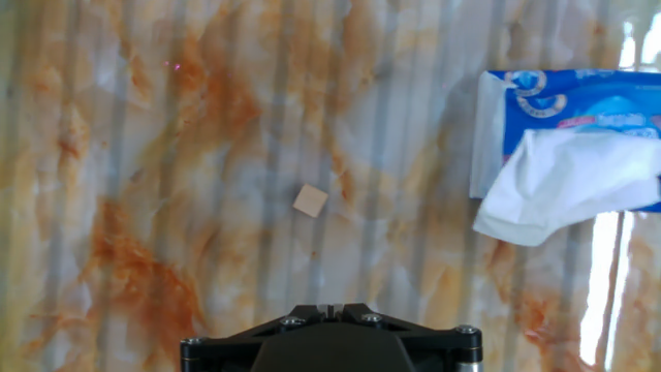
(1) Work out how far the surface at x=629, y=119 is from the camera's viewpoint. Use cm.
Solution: 30.6 cm.
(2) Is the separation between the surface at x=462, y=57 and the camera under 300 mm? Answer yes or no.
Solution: No.
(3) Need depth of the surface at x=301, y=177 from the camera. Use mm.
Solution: 362 mm.
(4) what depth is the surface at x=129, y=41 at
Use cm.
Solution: 35.5 cm.
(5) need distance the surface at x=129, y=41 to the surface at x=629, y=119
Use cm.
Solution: 35.8 cm.
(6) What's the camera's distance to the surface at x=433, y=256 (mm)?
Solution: 367 mm.
